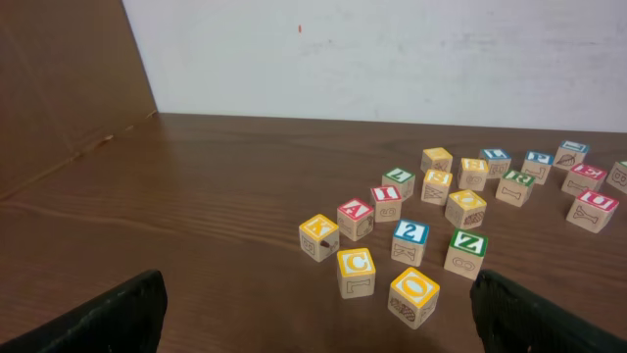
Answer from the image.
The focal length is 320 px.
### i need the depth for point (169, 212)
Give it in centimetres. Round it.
40

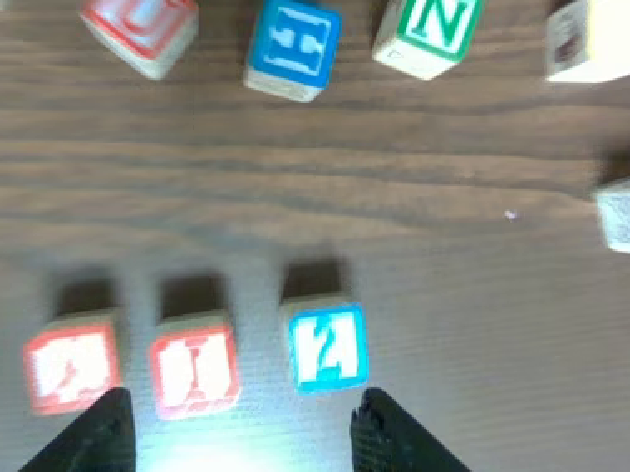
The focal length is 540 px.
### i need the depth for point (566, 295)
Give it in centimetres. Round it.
27

